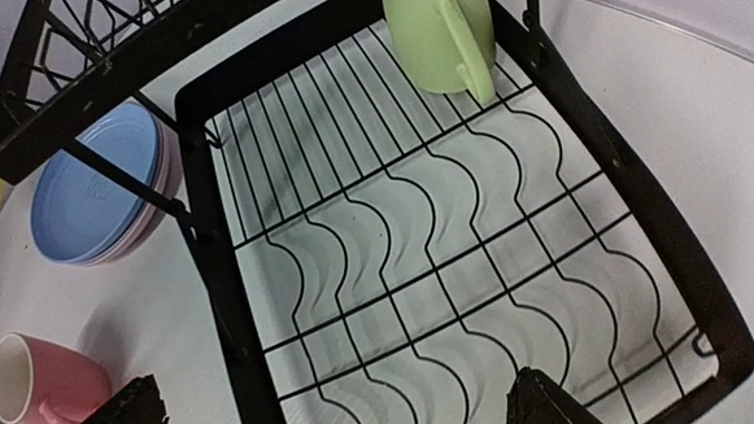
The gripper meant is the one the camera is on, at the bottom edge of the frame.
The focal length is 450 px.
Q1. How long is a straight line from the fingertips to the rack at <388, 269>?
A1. That's about 21.5 cm.

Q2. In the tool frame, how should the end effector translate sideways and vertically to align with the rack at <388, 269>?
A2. To line the gripper up with the rack at <388, 269> in its own frame, it should move 3.9 cm right and 10.3 cm down.

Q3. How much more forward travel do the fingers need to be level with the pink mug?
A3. Around 12.2 cm to go.

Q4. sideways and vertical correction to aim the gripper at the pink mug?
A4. Needs 23.5 cm left and 18.5 cm down to point at the pink mug.

